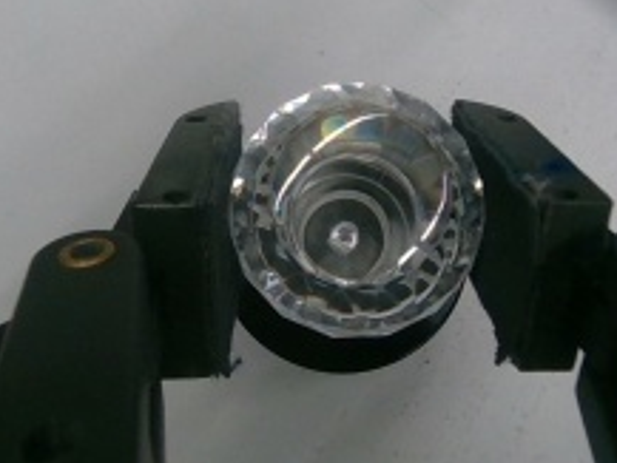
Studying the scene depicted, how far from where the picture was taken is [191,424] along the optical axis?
0.479ft

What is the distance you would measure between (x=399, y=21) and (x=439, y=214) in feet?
0.298

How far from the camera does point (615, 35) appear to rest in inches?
6.30

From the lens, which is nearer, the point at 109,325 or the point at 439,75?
the point at 109,325

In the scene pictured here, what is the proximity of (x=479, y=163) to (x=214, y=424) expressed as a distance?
0.292ft

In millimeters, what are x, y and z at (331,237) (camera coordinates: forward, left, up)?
(89, -3, -1)

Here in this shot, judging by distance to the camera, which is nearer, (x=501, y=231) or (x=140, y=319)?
(x=140, y=319)

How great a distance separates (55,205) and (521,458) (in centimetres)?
12.7

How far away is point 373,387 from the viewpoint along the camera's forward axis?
0.147 m

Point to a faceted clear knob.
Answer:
(356, 225)

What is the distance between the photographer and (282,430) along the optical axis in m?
0.146

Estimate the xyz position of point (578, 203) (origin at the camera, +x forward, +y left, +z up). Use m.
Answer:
(0.077, -0.034, 0.004)

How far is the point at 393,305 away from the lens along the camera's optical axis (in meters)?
0.086

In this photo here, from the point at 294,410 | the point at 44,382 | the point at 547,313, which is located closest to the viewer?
the point at 44,382

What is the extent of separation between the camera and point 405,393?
0.147 m

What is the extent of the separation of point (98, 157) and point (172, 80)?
0.027 metres

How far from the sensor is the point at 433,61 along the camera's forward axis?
0.523 feet

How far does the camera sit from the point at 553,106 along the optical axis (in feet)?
0.515
